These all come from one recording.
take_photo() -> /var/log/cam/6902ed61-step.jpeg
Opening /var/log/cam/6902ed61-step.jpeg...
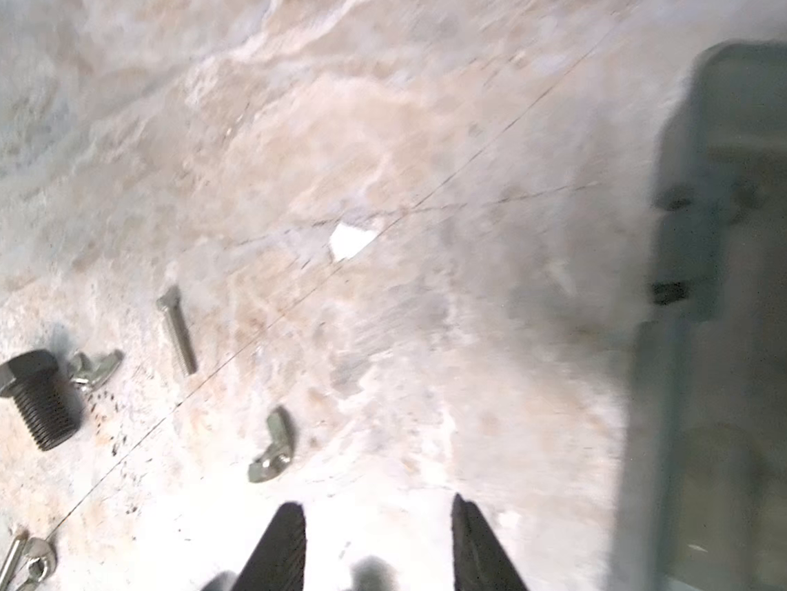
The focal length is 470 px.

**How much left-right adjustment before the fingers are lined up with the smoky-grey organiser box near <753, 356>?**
5.2 inches to the right

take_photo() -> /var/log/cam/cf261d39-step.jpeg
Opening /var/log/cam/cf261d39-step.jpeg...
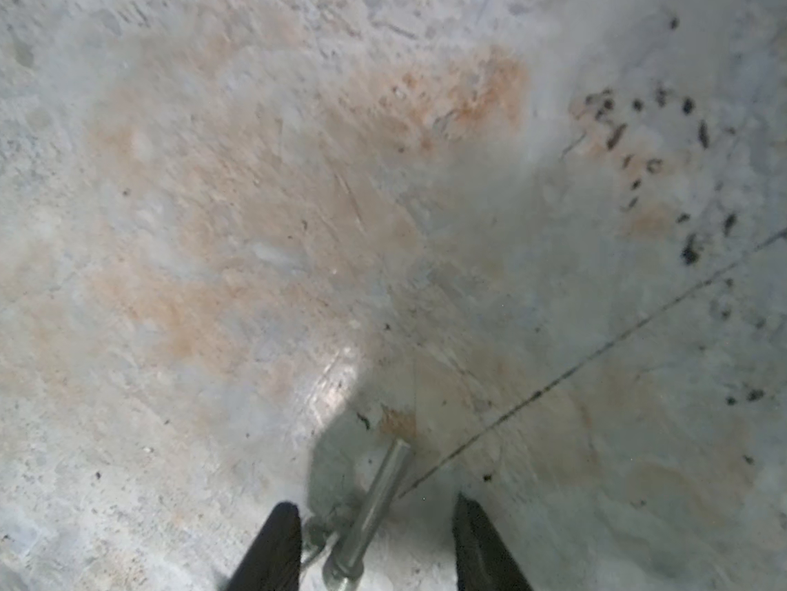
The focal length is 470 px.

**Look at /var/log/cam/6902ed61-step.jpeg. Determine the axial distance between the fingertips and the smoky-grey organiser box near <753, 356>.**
approximately 2.7 inches

